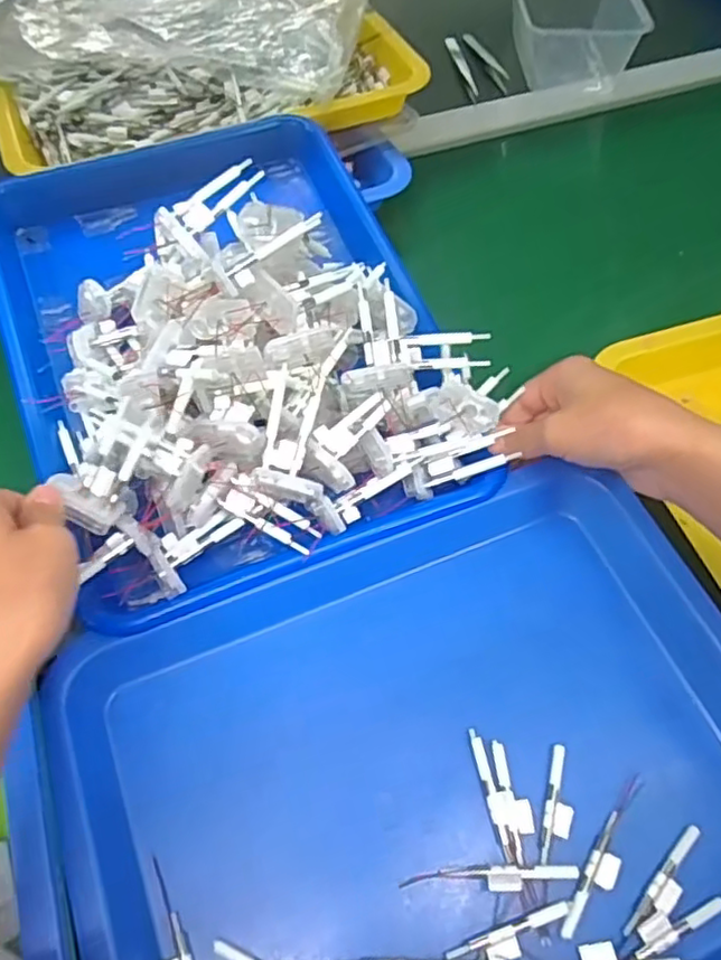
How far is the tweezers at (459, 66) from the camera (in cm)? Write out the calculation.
Opposite edges: (446, 37), (477, 103)
Actual span across the view ≈ 7.2 cm
Apparent span = √((477 − 446)² + (103 − 37)²) = 73 px
Focal length ≈ 690 px
Depth = focal length × actual span ÷ apparent span = 690 × 7.2 ÷ 73 = 68.1 cm
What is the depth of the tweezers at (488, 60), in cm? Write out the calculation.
Opposite edges: (464, 33), (508, 93)
Actual span across the view ≈ 7.4 cm
Apparent span = √((508 − 464)² + (93 − 33)²) = 74 px
Depth = focal length × actual span ÷ apparent span = 690 × 7.4 ÷ 74 = 69.0 cm
